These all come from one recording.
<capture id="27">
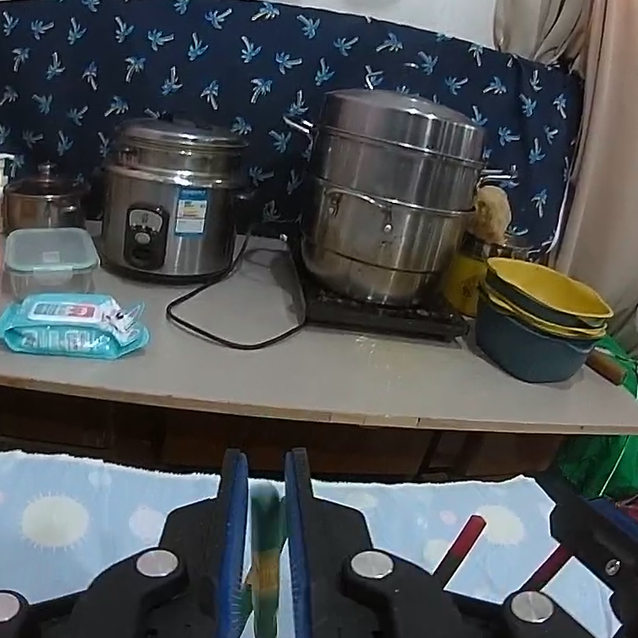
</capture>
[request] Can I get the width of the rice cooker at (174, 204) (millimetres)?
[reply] 219
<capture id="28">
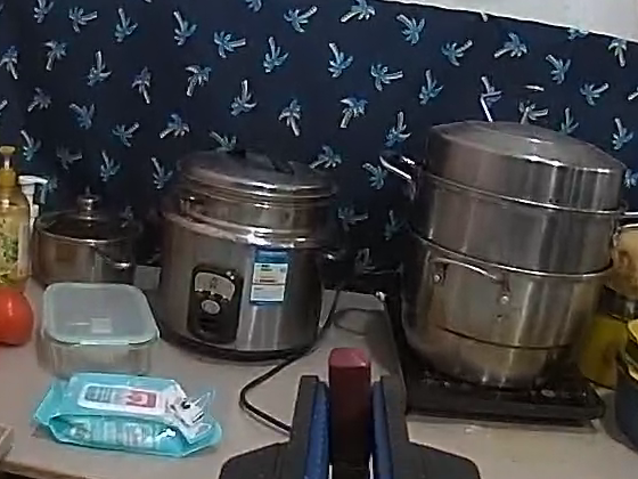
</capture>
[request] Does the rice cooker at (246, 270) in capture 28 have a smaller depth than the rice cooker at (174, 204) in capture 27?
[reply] no
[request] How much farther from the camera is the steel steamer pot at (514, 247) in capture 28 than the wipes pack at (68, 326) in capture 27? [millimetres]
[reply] 233
